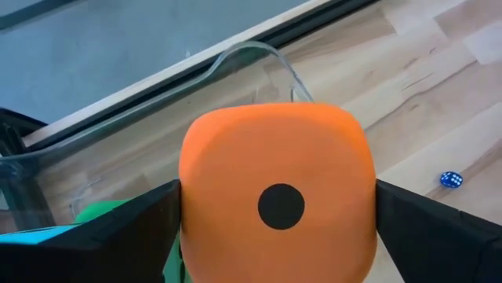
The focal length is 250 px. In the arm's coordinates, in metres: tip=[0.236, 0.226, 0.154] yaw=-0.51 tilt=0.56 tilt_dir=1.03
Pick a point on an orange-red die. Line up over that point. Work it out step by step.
Orange-red die: pixel (274, 205)
Going straight down, the gripper lands at: (276, 187)
Offset right in the picture ≈ -0.002 m
Offset up in the picture ≈ -0.007 m
Picture right, in the arm's axes = (cos(yaw), sin(yaw)) = (cos(-0.51), sin(-0.51)) = (0.873, -0.488)
Picture up, in the arm's axes = (-sin(yaw), cos(yaw)) = (0.488, 0.873)
Move = offset right × picture right + offset up × picture up = -0.002 × (0.873, -0.488) + (-0.007) × (0.488, 0.873) = (-0.005, -0.005) m
Goal = tip + move = (0.236, 0.226) + (-0.005, -0.005) = (0.231, 0.221) m
Length of the move = √((-0.005)² + (-0.005)²) = 0.007 m
Lined up to begin with (within 0.02 m)? 0.007 < 0.02, so yes
